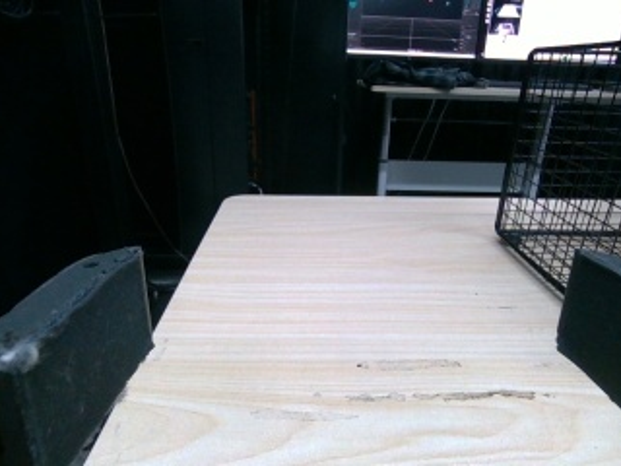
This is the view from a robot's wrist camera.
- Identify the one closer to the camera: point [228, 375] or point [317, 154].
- Point [228, 375].
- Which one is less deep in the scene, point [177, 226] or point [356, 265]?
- Point [356, 265].
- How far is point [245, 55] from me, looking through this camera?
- 1.50 m.
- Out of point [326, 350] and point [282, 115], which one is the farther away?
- Point [282, 115].
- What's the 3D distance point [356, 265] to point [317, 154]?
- 1.39 m.
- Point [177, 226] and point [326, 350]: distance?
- 1.45 m.
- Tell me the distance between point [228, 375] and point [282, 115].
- 1.52 m.
